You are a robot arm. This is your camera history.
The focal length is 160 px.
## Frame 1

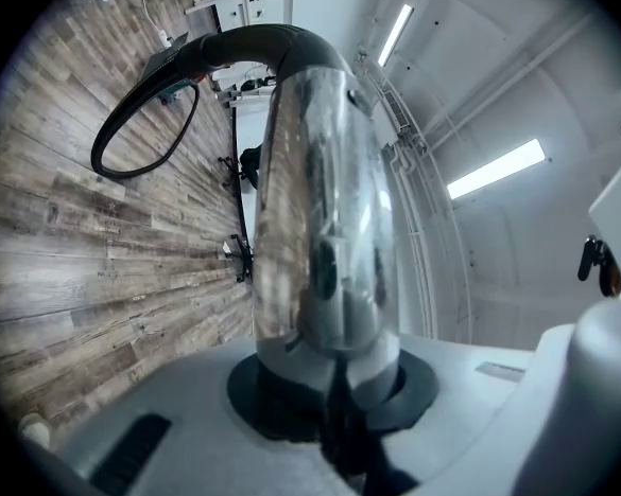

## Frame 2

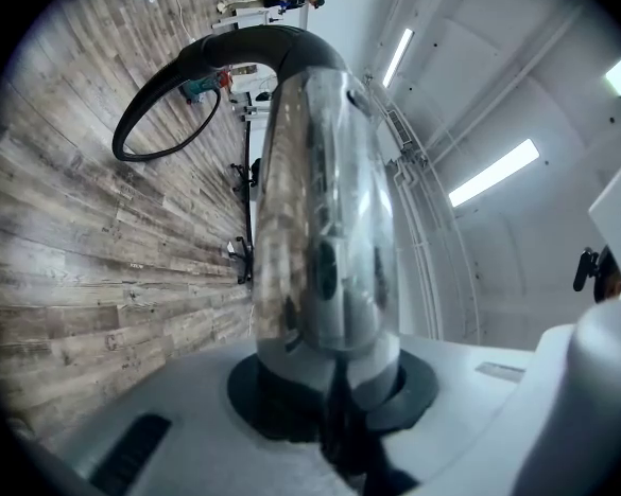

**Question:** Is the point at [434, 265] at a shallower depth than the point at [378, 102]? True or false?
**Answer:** true

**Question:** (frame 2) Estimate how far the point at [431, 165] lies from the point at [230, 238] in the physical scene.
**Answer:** roughly 334 centimetres

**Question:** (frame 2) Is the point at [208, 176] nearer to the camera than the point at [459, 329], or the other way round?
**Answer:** the point at [208, 176]

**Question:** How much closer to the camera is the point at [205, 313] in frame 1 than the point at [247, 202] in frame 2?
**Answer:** 152 centimetres

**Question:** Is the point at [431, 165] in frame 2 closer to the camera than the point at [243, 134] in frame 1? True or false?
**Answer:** true

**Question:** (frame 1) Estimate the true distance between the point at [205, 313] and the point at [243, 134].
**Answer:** roughly 324 centimetres

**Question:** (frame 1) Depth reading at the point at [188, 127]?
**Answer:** roughly 116 centimetres

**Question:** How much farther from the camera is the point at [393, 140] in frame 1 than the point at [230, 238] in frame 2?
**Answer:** 36 centimetres

